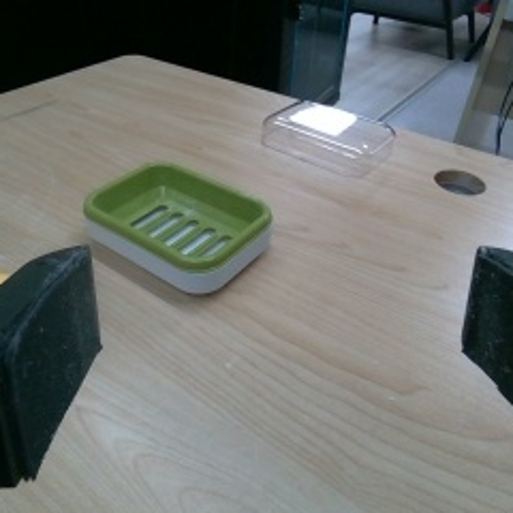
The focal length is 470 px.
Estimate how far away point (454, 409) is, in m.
0.264
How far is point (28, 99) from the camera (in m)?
0.597
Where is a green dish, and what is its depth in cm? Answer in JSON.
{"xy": [178, 223], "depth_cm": 37.7}
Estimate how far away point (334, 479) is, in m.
0.231
